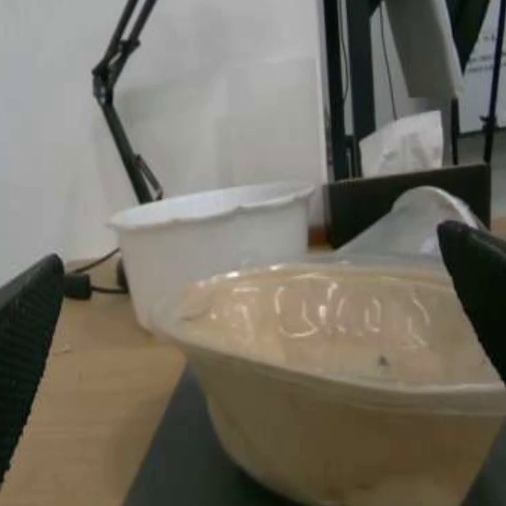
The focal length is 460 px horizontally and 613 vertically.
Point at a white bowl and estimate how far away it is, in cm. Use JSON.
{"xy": [215, 241], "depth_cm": 39.7}
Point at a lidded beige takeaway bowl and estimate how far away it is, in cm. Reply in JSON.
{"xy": [340, 395], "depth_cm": 16.2}
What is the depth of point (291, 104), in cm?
72.6
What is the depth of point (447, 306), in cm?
24.1
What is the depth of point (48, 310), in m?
0.11
